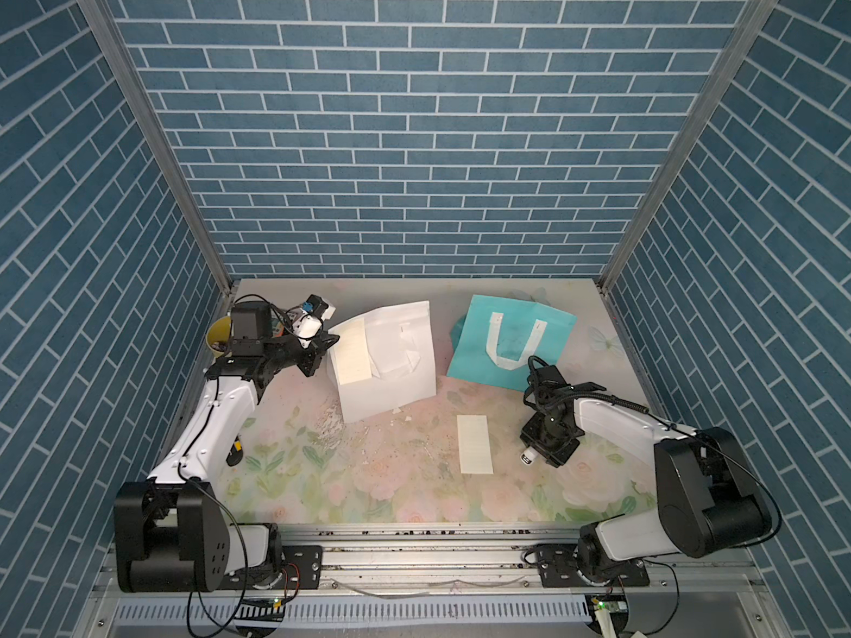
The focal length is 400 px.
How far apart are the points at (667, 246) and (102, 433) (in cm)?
131.0
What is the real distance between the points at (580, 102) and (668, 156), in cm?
27.7
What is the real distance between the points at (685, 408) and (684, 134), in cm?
62.9
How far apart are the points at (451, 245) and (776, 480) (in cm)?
85.1
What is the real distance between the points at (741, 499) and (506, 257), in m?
0.845
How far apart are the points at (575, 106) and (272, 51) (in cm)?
64.0
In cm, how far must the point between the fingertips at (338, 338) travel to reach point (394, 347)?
12.8
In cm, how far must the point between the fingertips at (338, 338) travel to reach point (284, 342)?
13.5
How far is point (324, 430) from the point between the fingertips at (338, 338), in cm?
24.9
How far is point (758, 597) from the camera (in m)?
0.734
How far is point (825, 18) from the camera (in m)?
0.631
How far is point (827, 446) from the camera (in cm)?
62.2
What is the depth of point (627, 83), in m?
0.837
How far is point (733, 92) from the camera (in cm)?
80.8
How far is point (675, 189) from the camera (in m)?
0.976
